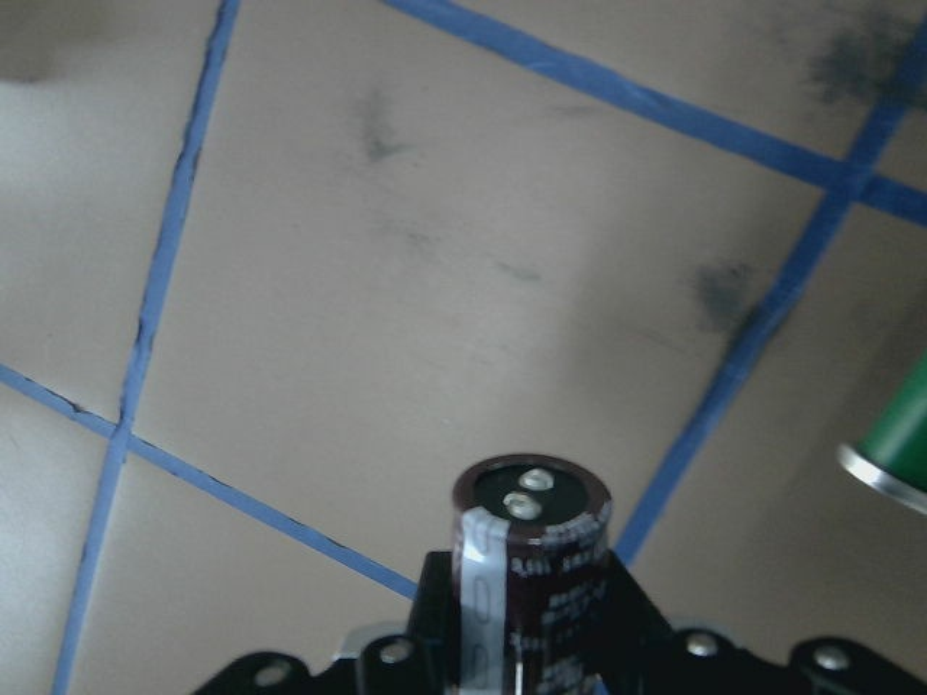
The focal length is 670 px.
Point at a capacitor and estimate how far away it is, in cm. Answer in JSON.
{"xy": [529, 561], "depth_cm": 11.5}
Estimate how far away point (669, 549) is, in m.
0.28
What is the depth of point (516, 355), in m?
0.28
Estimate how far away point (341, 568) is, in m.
0.33
